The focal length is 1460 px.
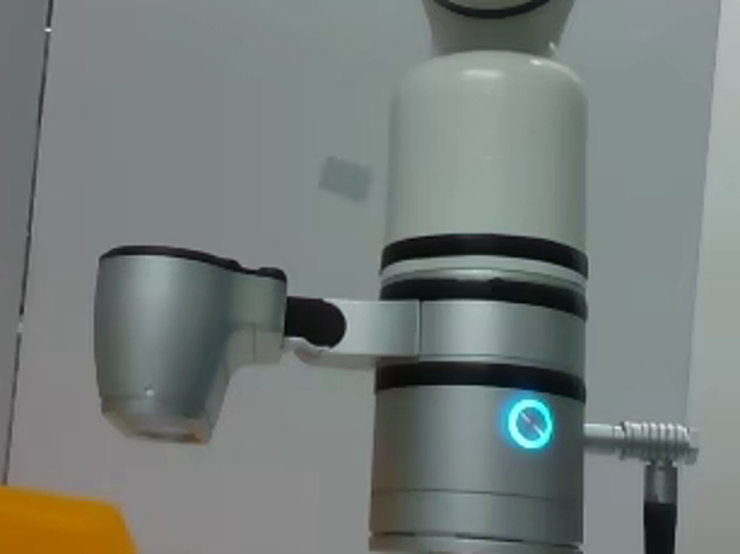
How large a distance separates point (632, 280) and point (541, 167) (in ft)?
1.300

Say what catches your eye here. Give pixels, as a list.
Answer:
- lit blue ring (531,422)

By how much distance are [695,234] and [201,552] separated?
13.59 inches

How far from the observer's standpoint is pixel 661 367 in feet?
2.739

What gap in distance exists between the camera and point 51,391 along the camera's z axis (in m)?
0.906

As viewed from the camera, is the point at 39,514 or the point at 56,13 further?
the point at 56,13

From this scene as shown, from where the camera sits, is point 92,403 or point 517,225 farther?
point 92,403

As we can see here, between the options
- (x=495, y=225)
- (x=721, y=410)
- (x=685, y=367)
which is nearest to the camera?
(x=495, y=225)

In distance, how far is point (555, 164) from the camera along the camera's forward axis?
0.457 m

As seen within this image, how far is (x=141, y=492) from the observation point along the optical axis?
0.896m

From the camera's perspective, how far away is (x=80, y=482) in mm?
904

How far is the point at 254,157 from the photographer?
0.875 metres

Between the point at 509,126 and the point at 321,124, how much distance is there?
423 mm

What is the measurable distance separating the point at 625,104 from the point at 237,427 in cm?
29.6

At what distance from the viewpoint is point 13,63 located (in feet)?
2.847

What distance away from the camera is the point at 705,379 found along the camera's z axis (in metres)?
2.585

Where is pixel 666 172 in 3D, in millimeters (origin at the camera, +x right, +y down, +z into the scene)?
(166, -59, 832)

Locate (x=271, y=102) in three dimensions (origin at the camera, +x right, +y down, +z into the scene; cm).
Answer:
(-5.9, -10.5, 87.2)
